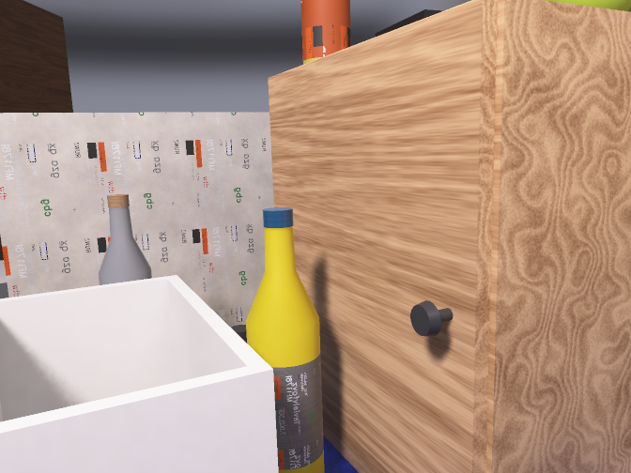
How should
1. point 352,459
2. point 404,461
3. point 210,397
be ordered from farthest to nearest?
point 352,459 > point 404,461 > point 210,397

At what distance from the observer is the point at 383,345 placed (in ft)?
1.622

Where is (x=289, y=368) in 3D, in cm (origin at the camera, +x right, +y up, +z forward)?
(-2.5, -12.9, 50.1)

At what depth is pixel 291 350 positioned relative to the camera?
19.62 inches

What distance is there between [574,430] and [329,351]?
267mm

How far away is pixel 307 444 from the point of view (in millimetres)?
521

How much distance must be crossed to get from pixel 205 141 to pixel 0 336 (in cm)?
66.1

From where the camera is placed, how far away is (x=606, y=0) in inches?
17.63

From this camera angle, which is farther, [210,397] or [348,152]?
[348,152]

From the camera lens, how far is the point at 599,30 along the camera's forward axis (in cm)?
38.4

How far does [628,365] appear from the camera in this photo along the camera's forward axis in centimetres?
46.0

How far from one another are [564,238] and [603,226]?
4.6cm

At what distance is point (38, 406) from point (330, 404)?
12.54 inches

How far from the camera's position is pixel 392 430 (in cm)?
49.7

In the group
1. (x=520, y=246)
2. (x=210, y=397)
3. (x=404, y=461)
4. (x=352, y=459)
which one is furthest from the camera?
(x=352, y=459)

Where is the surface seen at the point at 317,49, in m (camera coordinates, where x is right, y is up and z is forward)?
(0.003, 0.231, 0.631)

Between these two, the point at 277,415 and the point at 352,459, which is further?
the point at 352,459

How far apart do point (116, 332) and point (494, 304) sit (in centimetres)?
39.9

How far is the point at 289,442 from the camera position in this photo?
514 mm

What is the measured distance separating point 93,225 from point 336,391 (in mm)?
673

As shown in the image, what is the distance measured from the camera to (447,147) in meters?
0.384

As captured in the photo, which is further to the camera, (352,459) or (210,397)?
(352,459)

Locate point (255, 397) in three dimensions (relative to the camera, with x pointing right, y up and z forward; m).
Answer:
(-0.038, -0.103, 0.328)
